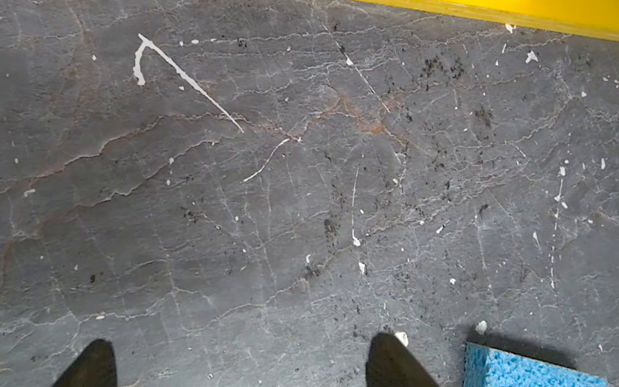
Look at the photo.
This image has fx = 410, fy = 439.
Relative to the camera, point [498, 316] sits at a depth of 26 cm.
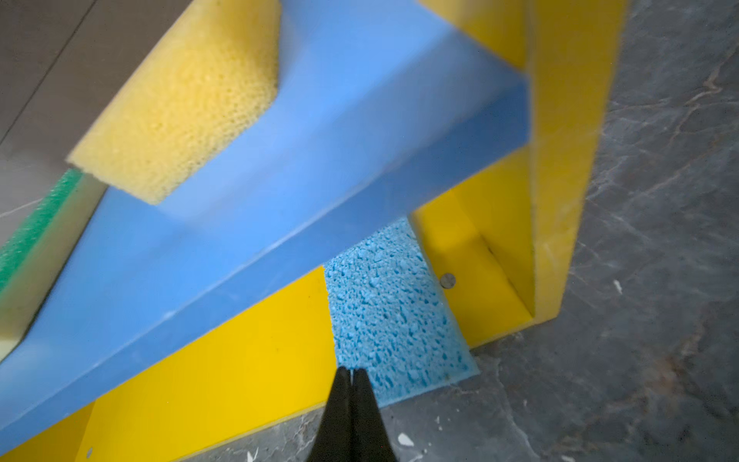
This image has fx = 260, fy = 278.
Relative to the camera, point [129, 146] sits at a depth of 8 cm.
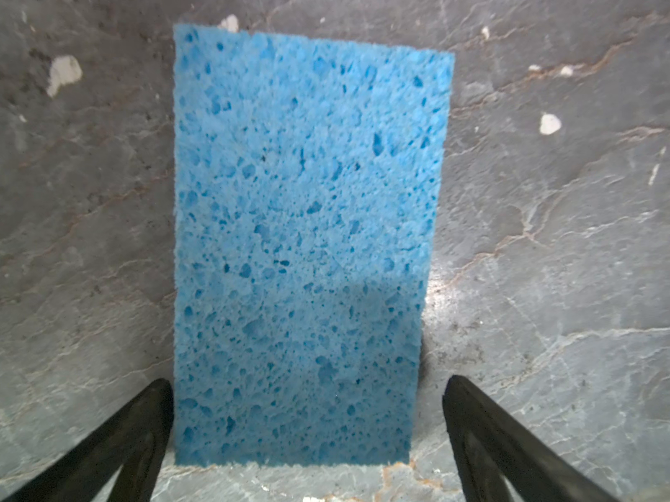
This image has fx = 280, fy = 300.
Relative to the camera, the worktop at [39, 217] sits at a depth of 8 cm.
